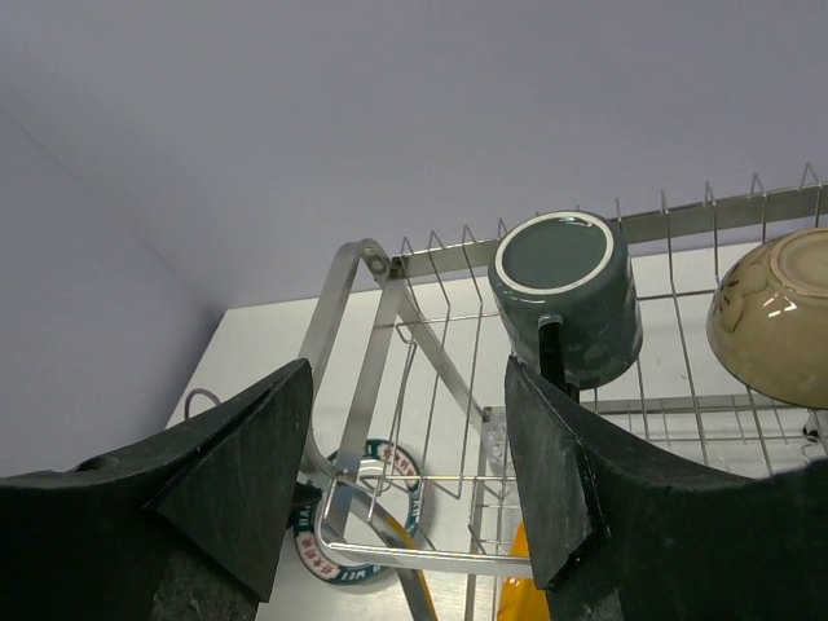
If the rack at pixel (x=423, y=322) were picked up and set down at the mug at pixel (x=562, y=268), it would have traveled across the image to the right.
With the mug as the reference, the beige bowl at pixel (x=769, y=309) lies to the right in the picture.
Camera depth of the mug relative to the rack at pixel (x=423, y=322): closer.
the depth move for the rack at pixel (x=423, y=322) to reach the beige bowl at pixel (x=769, y=309), relative to the camera, is closer
